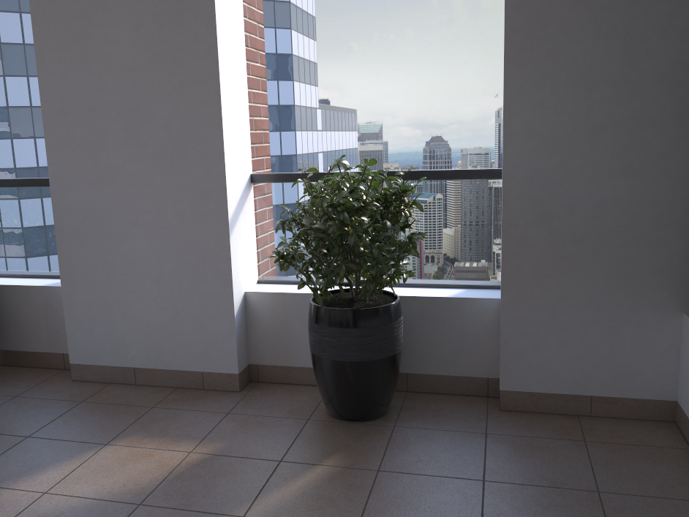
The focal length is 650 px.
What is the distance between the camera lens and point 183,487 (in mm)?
2439

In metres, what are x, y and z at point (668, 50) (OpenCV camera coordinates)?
(1.29, -0.83, 2.61)

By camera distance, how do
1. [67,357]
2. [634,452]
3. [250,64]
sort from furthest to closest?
1. [67,357]
2. [250,64]
3. [634,452]

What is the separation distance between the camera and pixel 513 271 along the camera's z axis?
2.91m

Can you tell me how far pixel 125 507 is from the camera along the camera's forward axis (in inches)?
91.2

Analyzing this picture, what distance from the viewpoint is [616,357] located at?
2877mm

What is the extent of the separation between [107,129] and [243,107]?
0.70 metres

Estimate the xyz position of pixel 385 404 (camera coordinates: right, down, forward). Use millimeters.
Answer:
(185, 665, 2970)

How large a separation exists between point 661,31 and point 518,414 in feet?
5.68

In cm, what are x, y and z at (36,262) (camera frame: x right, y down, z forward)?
(-187, 3, 390)

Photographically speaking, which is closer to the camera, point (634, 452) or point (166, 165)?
point (634, 452)

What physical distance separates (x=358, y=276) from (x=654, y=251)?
1274mm

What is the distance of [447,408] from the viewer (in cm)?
308

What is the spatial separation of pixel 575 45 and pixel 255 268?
191 cm

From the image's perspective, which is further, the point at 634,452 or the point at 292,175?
the point at 292,175

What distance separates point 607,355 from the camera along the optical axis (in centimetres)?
289

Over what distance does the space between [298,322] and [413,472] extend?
111 cm

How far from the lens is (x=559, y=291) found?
2880mm

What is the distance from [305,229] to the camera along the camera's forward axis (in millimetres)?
2632

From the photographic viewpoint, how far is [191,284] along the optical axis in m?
3.29

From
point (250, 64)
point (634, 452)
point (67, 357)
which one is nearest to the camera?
point (634, 452)

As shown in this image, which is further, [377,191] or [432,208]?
[432,208]

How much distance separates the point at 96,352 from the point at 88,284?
0.38m
